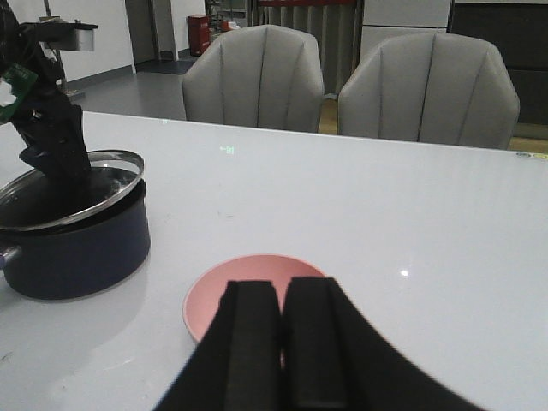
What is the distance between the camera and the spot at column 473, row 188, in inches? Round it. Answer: 27 in
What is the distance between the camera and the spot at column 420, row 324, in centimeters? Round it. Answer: 42 cm
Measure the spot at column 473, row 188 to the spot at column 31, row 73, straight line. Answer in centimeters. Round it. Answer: 63 cm
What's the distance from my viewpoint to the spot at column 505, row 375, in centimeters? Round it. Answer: 36 cm
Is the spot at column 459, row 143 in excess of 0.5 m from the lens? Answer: yes
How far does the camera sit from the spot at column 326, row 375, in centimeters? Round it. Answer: 8 cm
